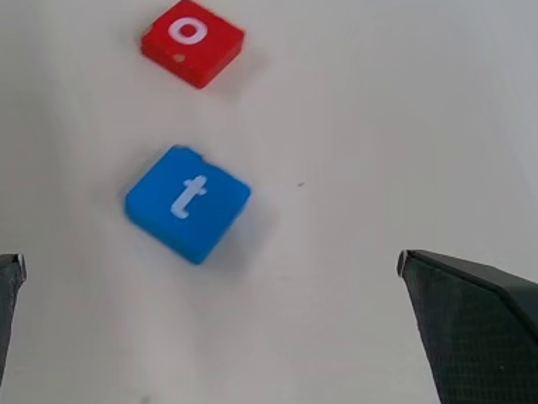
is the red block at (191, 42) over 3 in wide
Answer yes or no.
No.

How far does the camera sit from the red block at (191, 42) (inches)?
About 8.3 in from the camera.

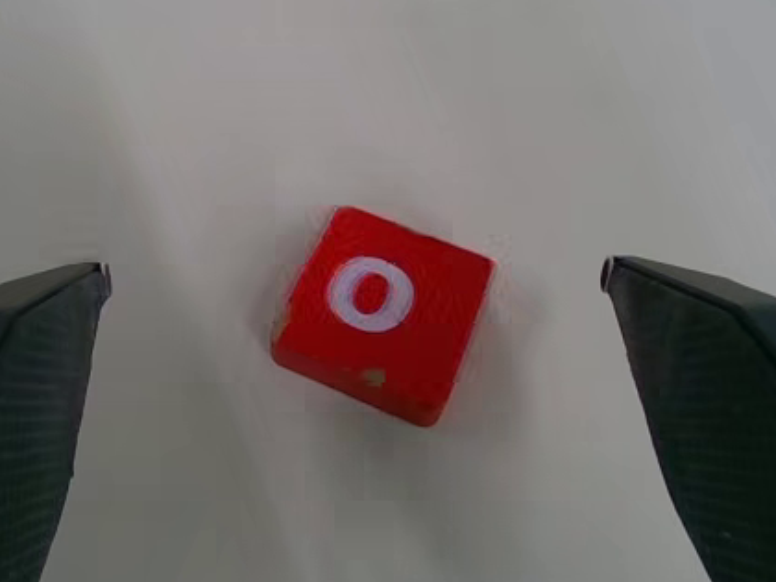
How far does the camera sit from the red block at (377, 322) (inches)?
About 4.6 in from the camera.

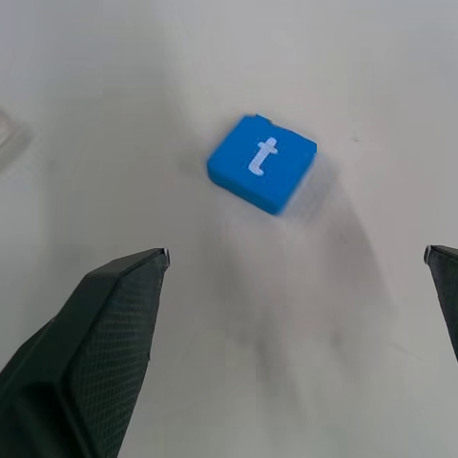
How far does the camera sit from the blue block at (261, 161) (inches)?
About 5.7 in from the camera.

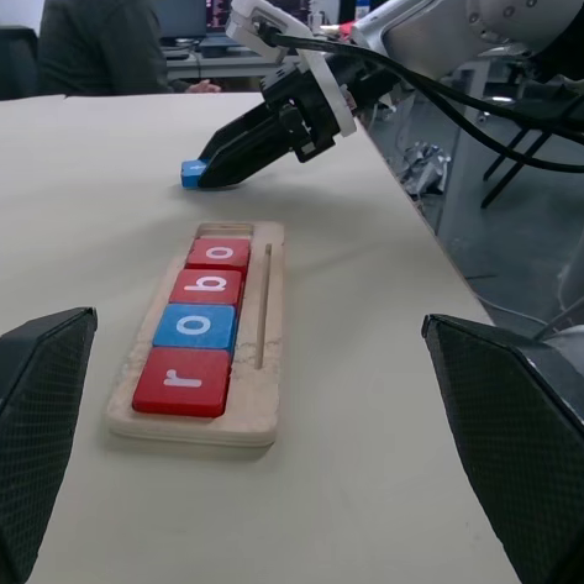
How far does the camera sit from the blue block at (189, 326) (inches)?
About 7.6 in from the camera.

